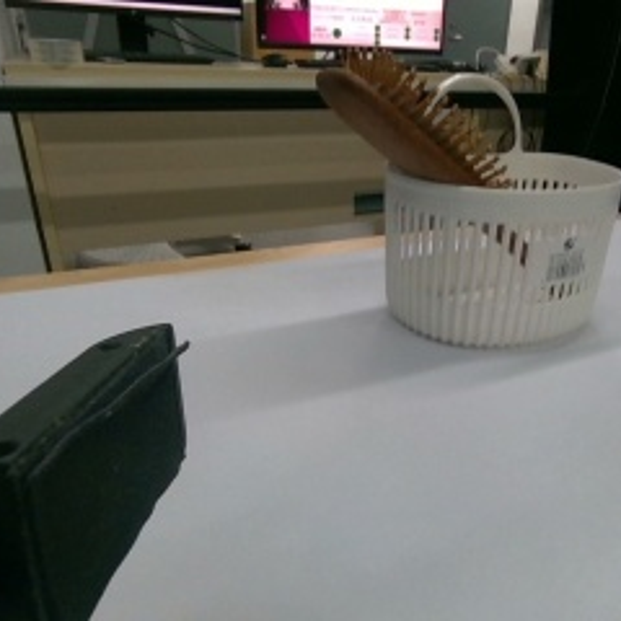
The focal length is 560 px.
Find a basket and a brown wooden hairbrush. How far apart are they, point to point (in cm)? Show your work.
Basket: pixel (495, 249), depth ~ 31.9 cm
Brown wooden hairbrush: pixel (425, 135), depth ~ 29.4 cm
Gap in the image plane ~ 7.0 cm
Depth gap = 31.9 - 29.4 = 2.5 cm
Straight-line distance = sqrt(gap in the image plane**2 + depth gap**2) = sqrt(7.0**2 + 2.5**2) = 7.4 cm
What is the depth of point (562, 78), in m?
1.451
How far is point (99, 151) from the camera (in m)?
1.298
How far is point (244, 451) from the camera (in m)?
0.253
